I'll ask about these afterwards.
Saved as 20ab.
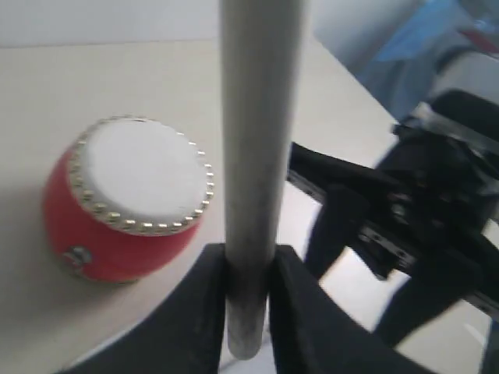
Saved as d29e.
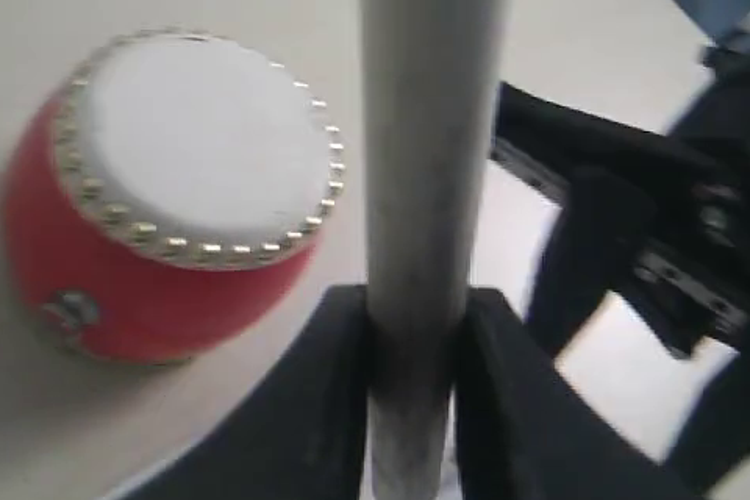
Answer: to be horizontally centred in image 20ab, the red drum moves right.
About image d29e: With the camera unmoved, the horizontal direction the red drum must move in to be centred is right.
